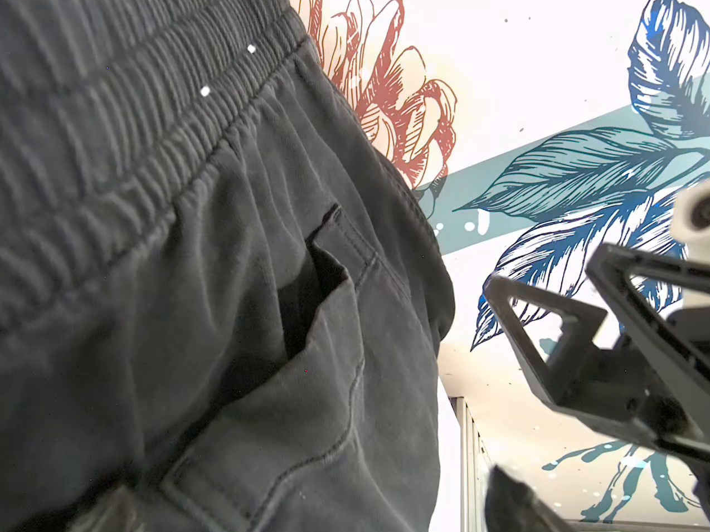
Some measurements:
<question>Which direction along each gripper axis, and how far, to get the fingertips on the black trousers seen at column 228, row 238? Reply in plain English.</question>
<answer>Reaching the black trousers seen at column 228, row 238 means the fingers travel 0.9 inches left, 1.9 inches up and 1.6 inches forward.</answer>
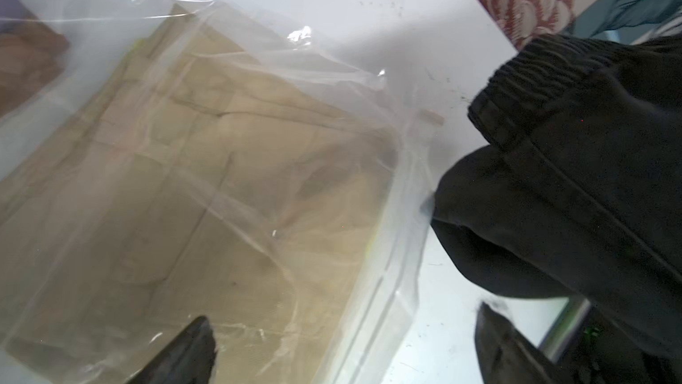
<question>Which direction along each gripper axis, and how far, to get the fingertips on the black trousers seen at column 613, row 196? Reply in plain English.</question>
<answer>Reaching the black trousers seen at column 613, row 196 means the fingers travel 4.1 inches right, 0.8 inches up and 1.4 inches forward.</answer>
